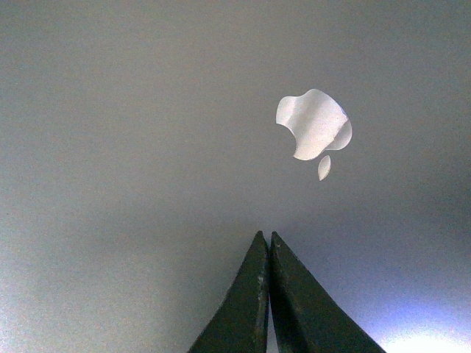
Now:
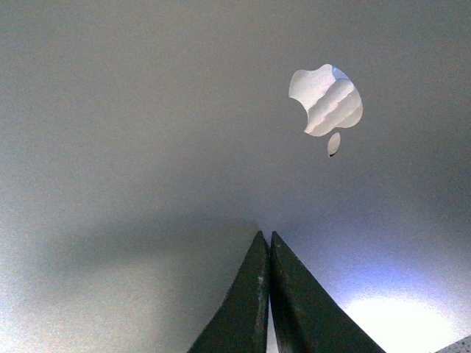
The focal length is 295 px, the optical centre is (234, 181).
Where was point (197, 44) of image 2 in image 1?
[179, 94]
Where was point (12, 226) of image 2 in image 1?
[17, 270]
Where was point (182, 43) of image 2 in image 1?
[165, 93]
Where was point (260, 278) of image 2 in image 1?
on the gripper
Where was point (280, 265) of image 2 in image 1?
on the gripper
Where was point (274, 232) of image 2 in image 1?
on the gripper
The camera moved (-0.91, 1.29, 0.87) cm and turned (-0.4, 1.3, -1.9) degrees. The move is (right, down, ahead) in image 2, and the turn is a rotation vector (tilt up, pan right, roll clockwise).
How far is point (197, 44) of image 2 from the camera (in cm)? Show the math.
Same point in image 1: (179, 94)
Lens distortion: small
Without the rotation = (179, 94) rotated by (0.4, -1.3, 1.9) degrees = (175, 89)
Shift in y = 89 - 44 = 45 px
Pixels from centre = 89 - 181 = -92 px
Depth = (focal length · move down - pixels from centre · move ahead) / shift = (295 · 1.29 - (-92) · 0.87) / 45 = (380.55 - (-80.04)) / 45 = 460.59 / 45 = 10.2 cm
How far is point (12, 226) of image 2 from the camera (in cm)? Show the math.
Same point in image 1: (17, 270)
Lens distortion: small
Without the rotation = (17, 270) rotated by (0.4, -1.3, 1.9) degrees = (4, 262)
Shift in y = 262 - 226 = 36 px
Pixels from centre = 262 - 181 = 81 px
Depth = (focal length · move down - pixels from centre · move ahead) / shift = (295 · 1.29 - 81 · 0.87) / 36 = (380.55 - 70.47) / 36 = 310.08 / 36 = 8.6 cm
